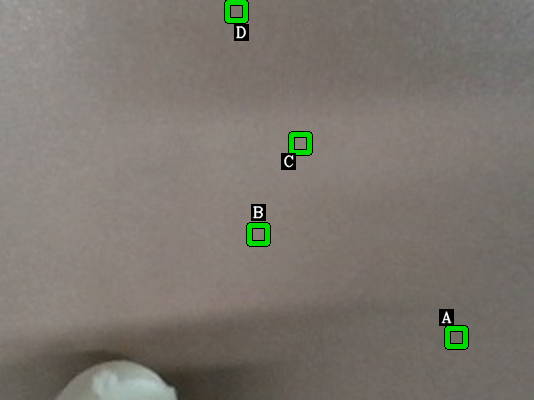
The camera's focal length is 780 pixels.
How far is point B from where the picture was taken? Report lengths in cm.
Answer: 18.9
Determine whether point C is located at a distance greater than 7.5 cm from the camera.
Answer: Yep.
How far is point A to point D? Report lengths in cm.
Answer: 9.9
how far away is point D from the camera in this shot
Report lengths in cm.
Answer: 17.6
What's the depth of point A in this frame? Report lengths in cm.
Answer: 20.0
